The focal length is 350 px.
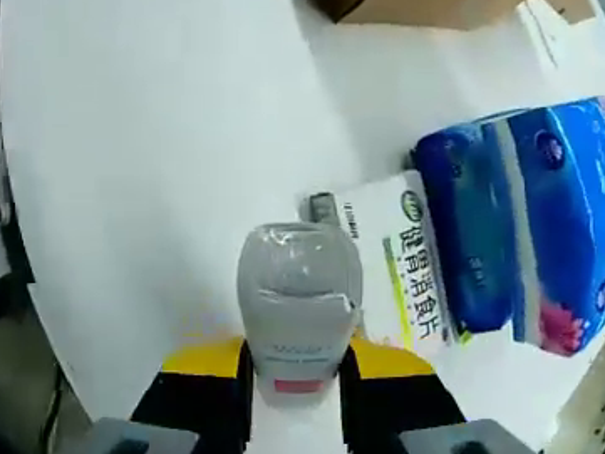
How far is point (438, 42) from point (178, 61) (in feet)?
0.70

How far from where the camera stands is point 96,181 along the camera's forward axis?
0.530 feet

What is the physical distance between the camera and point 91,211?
0.527 ft

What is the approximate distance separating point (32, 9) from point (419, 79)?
0.926 feet

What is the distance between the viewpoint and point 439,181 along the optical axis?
0.21 metres

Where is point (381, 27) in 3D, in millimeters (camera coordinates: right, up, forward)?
(62, 149, 233)

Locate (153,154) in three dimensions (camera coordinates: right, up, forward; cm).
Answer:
(-8.0, 3.7, 17.4)

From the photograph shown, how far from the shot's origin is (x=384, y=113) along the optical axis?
230 mm

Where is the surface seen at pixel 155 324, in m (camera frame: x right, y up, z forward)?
(-0.077, -0.054, 0.173)

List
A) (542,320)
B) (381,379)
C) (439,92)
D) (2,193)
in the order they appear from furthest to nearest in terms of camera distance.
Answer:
(439,92) → (542,320) → (2,193) → (381,379)

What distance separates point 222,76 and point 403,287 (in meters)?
0.16

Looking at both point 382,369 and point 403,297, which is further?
point 403,297

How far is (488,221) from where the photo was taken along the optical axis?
187 millimetres

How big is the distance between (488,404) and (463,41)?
1.134 ft

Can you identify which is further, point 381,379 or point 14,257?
point 14,257

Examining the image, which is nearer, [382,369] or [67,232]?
[382,369]

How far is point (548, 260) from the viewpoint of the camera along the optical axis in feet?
0.49

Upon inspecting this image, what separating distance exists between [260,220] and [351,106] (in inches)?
3.80

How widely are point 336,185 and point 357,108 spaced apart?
5.6 centimetres

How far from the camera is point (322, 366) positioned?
10.3cm

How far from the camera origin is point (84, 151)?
159mm

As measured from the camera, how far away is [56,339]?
0.15 m

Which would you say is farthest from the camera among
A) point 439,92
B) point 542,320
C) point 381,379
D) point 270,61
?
point 439,92
